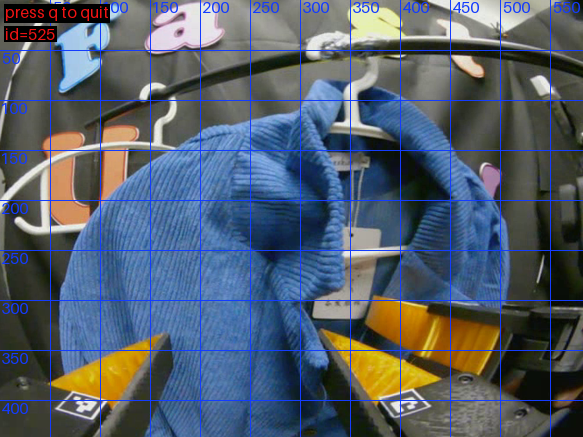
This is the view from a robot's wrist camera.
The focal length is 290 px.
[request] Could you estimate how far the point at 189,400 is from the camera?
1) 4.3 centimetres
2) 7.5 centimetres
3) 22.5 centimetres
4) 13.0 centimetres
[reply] 4
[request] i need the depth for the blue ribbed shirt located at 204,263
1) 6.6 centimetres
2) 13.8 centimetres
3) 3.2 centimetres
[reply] 2
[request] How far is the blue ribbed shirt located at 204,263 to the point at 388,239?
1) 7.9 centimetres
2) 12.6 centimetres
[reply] 2
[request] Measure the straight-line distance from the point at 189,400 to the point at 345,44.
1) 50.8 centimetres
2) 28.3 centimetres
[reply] 2
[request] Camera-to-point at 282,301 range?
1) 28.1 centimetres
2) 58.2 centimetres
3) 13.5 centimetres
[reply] 3
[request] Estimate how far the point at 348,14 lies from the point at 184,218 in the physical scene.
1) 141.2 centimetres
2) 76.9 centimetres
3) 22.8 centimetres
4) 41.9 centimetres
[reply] 2
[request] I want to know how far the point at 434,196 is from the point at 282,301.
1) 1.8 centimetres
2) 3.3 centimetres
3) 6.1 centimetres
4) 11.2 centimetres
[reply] 4
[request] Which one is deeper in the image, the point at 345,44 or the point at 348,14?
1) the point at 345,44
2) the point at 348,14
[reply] 2
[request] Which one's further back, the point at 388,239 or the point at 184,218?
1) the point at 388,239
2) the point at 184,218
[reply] 1
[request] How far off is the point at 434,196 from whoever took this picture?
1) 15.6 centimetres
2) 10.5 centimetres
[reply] 1
